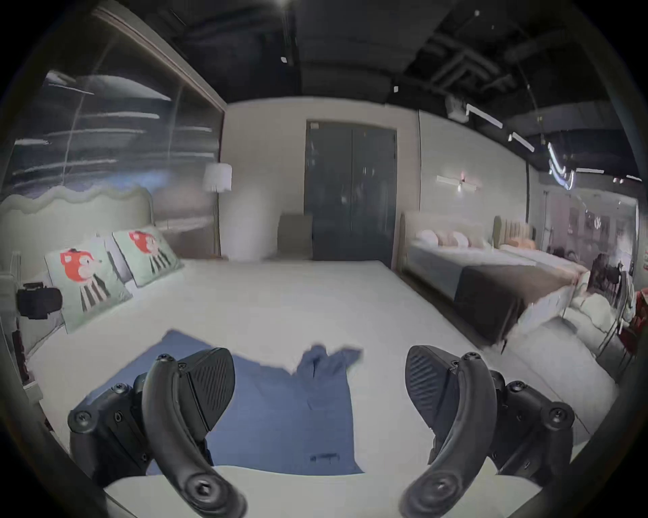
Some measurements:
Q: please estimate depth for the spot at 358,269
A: 122 cm
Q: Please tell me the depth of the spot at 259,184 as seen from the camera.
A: 263 cm
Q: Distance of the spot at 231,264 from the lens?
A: 125 cm
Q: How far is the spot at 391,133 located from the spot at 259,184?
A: 227 cm
